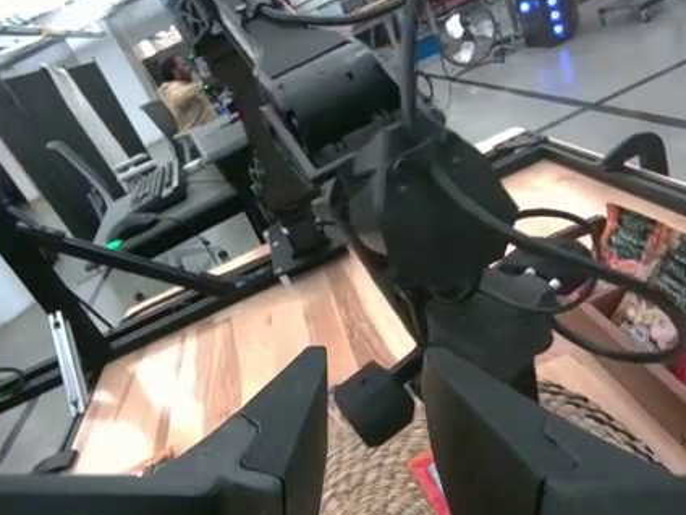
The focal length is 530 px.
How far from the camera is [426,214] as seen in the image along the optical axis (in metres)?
0.239

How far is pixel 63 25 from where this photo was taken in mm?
4169

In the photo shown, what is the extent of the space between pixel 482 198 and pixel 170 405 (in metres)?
0.501

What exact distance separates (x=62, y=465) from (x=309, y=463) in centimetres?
63.5

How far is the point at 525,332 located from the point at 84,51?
487.4 centimetres

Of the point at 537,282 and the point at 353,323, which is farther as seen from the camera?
the point at 353,323

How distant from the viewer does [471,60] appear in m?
4.754

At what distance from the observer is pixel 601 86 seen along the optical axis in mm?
3350

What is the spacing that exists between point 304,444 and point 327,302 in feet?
1.989

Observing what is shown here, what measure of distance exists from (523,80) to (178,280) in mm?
3999

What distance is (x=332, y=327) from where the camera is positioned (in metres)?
0.617

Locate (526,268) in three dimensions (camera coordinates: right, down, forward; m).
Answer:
(0.119, 0.007, 0.345)

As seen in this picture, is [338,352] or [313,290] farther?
[313,290]

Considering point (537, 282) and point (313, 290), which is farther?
point (313, 290)

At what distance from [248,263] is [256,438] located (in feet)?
2.640

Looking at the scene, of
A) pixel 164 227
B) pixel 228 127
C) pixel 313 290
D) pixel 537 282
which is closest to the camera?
pixel 537 282

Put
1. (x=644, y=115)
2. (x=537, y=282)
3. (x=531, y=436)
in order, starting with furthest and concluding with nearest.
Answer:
(x=644, y=115), (x=537, y=282), (x=531, y=436)

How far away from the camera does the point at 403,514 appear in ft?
1.191

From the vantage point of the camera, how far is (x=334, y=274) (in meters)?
0.730

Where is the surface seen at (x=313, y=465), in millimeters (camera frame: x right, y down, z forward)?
(-5, 31, 78)

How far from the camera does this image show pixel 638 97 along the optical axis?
312.2 centimetres

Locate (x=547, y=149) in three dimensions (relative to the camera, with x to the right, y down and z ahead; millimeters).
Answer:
(292, -153, 765)

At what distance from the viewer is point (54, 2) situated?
4123 millimetres
